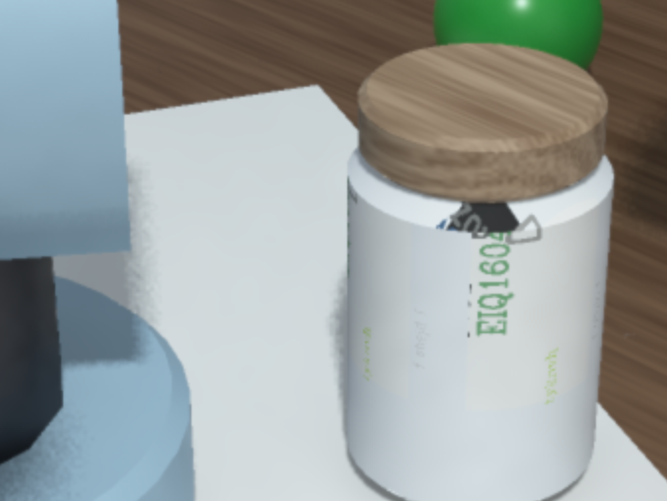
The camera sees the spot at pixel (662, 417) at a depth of 503 millimetres.
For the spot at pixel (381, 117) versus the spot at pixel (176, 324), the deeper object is the spot at pixel (176, 324).
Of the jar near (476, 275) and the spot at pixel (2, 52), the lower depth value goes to the spot at pixel (2, 52).
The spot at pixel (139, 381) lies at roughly 453 millimetres from the camera.
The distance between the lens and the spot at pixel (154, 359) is 461 millimetres.
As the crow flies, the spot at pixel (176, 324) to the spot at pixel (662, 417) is 134 millimetres.
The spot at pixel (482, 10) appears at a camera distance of 635 millimetres.
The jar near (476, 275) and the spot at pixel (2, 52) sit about 121 millimetres from each other.
